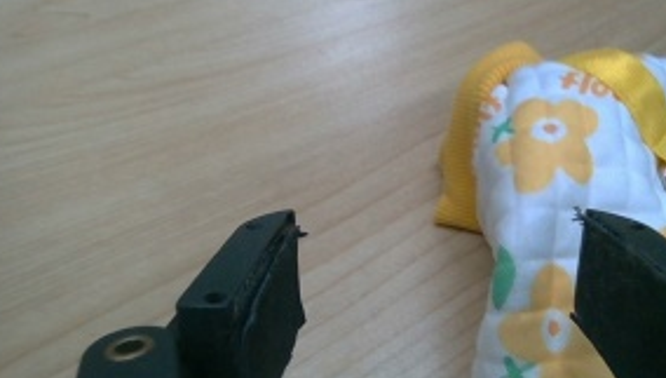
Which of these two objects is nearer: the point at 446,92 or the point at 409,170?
the point at 409,170

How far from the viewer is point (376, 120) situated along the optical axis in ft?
0.682

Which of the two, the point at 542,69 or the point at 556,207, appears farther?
the point at 542,69

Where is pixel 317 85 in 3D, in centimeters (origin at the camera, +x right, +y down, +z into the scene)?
(-0.6, -4.4, 22.1)

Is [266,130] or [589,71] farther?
[266,130]

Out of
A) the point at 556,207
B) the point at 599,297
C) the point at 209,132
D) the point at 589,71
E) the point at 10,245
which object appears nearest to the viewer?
the point at 599,297

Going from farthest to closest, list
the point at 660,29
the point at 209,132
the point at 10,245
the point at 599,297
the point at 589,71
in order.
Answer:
the point at 660,29
the point at 209,132
the point at 10,245
the point at 589,71
the point at 599,297

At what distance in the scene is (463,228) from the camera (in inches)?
6.88

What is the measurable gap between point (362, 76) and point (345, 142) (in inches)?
1.56

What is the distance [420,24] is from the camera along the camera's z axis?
0.247 meters

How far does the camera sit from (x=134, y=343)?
0.222 ft

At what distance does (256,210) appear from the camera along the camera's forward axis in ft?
0.597

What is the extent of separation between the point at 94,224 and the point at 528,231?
0.465 feet

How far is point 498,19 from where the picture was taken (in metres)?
0.250

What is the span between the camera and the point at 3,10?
9.96 inches

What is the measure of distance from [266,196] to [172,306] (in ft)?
0.161

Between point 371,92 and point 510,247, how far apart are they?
0.397 feet

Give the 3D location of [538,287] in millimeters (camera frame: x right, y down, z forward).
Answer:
(47, 22, 110)

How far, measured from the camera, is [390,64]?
0.753 feet

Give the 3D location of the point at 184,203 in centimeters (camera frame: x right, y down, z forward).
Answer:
(-5.1, 0.5, 18.4)

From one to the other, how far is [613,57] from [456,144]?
0.053 meters

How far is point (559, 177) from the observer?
0.117m

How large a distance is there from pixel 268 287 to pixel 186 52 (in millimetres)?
180
